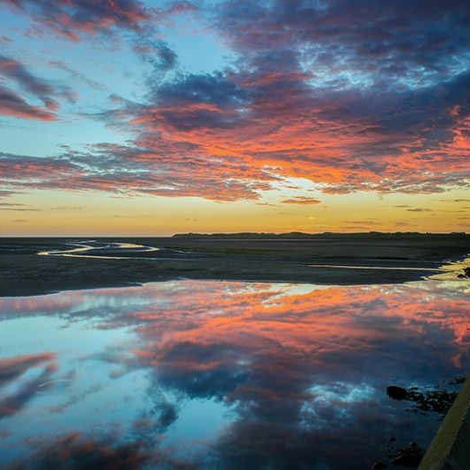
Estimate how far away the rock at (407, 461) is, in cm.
552.3
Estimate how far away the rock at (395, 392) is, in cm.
776.2
